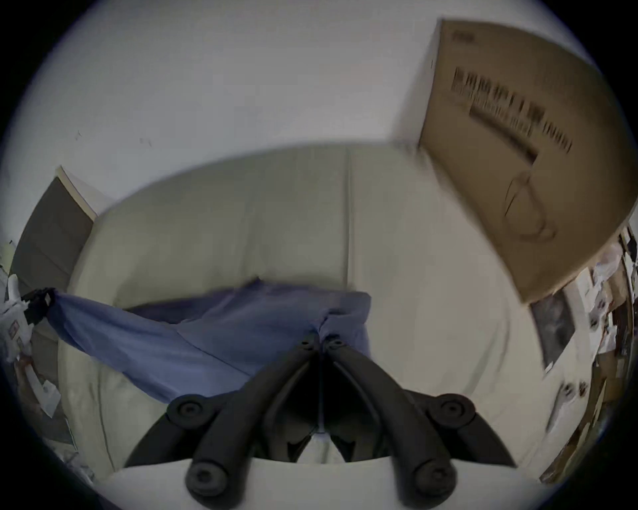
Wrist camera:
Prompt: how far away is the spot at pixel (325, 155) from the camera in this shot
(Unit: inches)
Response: ~15.9 in

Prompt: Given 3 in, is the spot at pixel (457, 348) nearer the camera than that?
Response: No

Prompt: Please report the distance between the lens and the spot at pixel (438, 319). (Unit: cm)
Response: ~20.8 cm

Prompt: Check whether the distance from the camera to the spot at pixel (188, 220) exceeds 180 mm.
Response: Yes

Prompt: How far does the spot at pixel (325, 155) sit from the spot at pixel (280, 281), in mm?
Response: ~321 mm

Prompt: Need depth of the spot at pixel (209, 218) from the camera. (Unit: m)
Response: ~0.315 m

